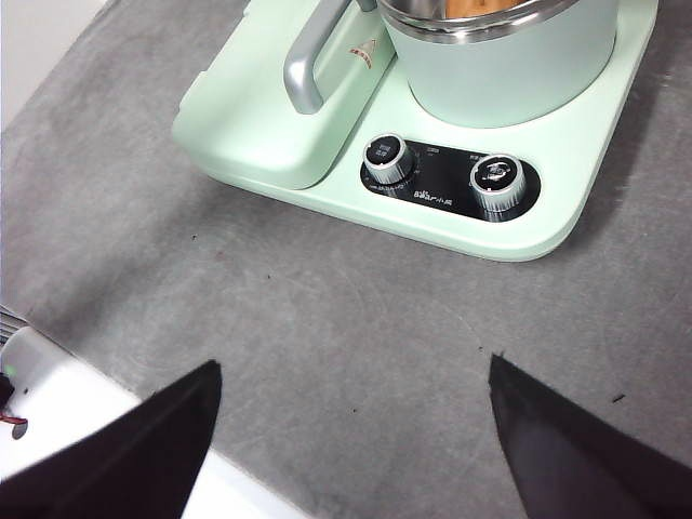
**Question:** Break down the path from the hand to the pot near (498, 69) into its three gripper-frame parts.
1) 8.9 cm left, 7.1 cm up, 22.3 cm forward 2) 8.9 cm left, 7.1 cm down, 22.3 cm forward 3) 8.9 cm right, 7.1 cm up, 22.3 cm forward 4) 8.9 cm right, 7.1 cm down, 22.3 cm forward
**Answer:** 3

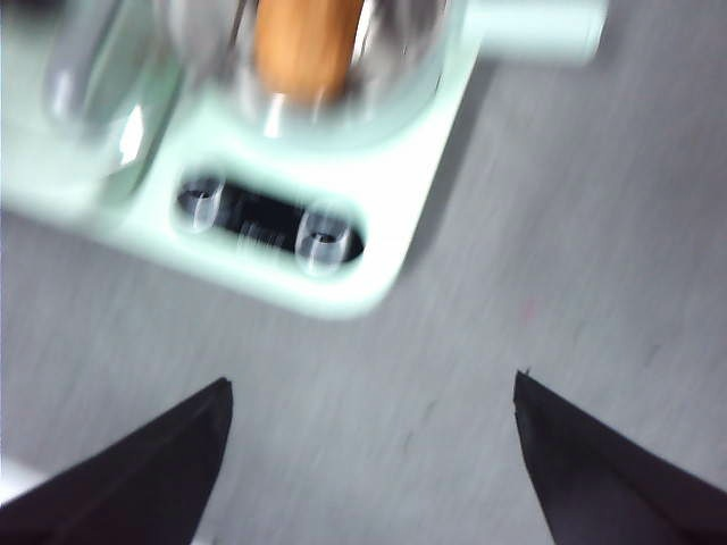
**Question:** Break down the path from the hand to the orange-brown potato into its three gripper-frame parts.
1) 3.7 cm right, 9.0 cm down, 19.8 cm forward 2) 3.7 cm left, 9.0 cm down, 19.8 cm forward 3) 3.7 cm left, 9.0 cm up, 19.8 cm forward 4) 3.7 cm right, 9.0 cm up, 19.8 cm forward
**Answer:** 3

